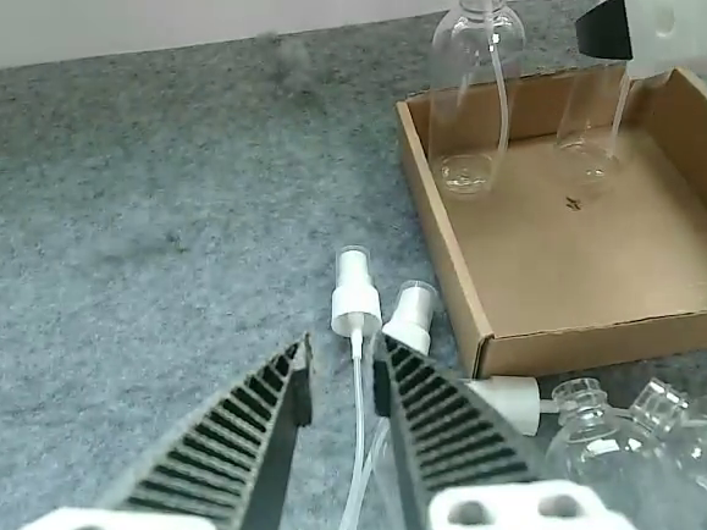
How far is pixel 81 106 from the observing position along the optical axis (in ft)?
1.251

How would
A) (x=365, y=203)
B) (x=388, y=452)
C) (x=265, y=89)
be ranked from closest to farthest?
(x=388, y=452)
(x=365, y=203)
(x=265, y=89)

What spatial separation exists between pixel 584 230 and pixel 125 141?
0.281m

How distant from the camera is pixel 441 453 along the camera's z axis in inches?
3.63

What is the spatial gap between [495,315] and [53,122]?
1.039ft

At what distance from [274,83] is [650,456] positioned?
309 mm

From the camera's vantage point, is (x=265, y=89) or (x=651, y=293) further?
(x=265, y=89)

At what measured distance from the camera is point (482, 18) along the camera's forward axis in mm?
237

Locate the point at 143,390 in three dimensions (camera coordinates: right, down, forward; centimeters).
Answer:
(-9.5, 5.6, 24.7)

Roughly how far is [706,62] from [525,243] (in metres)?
0.117

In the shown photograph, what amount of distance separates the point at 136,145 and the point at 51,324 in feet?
0.436

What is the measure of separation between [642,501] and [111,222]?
0.288 meters

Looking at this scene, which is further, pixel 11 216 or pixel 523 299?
pixel 11 216

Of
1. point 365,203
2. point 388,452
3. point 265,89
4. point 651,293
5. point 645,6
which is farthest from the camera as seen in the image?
point 265,89

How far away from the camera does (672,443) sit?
216 mm

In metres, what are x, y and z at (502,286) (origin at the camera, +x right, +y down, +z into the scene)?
(0.071, 0.010, 0.266)

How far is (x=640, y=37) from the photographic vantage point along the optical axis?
19.4 centimetres

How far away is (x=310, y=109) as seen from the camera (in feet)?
1.186

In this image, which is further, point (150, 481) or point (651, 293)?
point (651, 293)

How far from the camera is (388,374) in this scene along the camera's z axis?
117 mm

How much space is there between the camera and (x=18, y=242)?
30.8cm

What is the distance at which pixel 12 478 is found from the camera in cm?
22.7

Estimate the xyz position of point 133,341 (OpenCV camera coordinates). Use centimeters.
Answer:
(-10.6, 3.7, 26.3)
